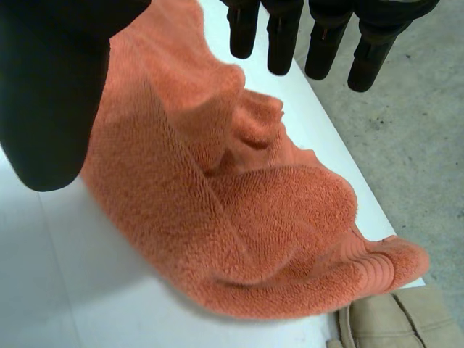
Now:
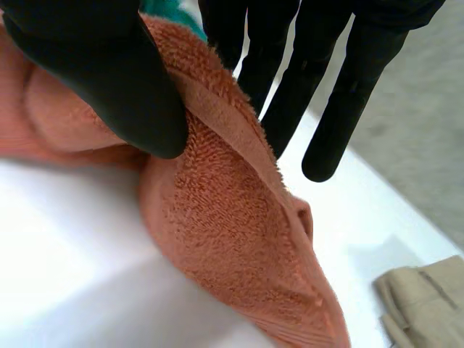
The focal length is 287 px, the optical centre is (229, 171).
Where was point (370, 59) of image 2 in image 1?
on the gripper
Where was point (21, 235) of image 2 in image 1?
out of view
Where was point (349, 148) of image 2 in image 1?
[340, 136]
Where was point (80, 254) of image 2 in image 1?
out of view
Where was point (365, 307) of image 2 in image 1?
[312, 323]
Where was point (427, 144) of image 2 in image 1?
[428, 155]
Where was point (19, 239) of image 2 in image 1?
out of view
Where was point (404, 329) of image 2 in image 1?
out of view
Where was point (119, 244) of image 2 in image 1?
out of view
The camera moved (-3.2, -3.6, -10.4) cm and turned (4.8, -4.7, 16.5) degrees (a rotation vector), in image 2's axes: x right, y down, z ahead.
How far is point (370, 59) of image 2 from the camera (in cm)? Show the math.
Same point in image 1: it moves with the camera, so can't triangulate
Depth ≈ 10.5 cm
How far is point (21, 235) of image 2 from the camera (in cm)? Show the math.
Same point in image 1: out of view, so can't triangulate
Depth ≈ 20.8 cm
